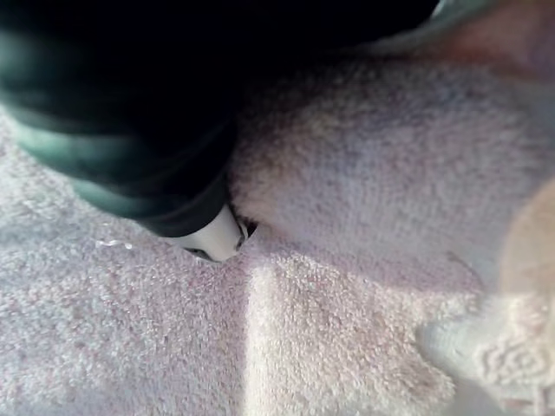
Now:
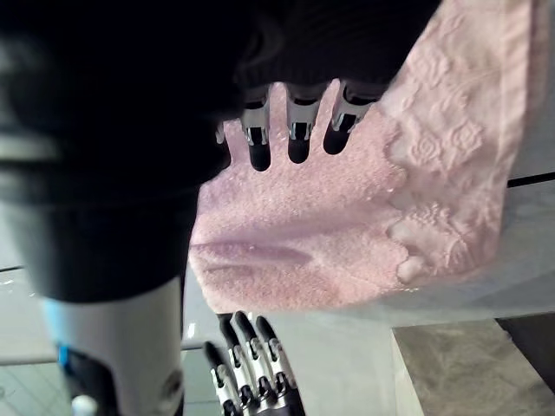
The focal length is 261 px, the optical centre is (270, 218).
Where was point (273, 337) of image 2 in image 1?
out of view
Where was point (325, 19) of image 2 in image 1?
moved
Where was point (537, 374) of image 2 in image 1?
out of view
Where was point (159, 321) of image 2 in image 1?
on the gripper
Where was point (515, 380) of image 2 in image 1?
out of view
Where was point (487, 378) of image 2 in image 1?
out of view
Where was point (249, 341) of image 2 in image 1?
out of view
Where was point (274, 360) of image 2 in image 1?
out of view
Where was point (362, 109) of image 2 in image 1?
moved
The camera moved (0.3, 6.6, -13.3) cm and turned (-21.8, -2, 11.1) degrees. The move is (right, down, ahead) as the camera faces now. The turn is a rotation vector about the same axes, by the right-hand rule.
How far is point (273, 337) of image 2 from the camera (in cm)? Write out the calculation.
Match in image 1: out of view, so can't triangulate
Depth by eye ≈ 29.3 cm
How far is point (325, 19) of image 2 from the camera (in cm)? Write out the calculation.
Match in image 1: it moved, so can't triangulate
Depth by eye ≈ 6.3 cm
